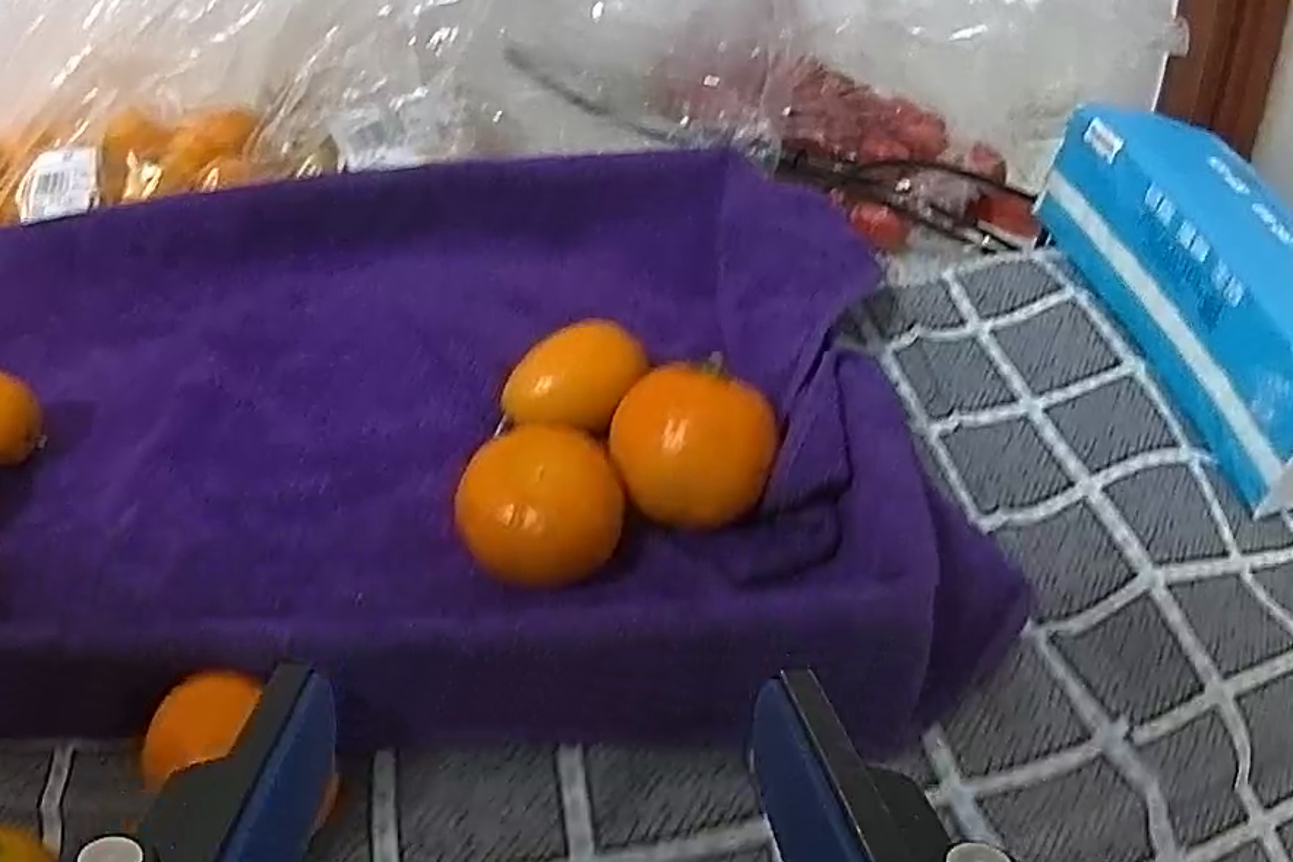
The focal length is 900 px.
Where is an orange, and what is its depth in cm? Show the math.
Location: (543, 505)
Opposite edges: (467, 549), (613, 468)
Span in the image = sqrt((613 - 467)^2 + (549 - 468)^2) = 167 px
Actual span: about 4.0 cm
Distance = focal length * actual span / span in the image = 900 * 4.0 / 167 = 21.6 cm
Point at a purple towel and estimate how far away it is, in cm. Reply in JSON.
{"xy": [294, 356], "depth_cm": 29.9}
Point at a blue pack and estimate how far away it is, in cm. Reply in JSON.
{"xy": [1230, 305], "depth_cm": 21.9}
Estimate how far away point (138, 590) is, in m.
0.229
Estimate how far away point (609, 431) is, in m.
0.250
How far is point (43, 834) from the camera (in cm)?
18.0
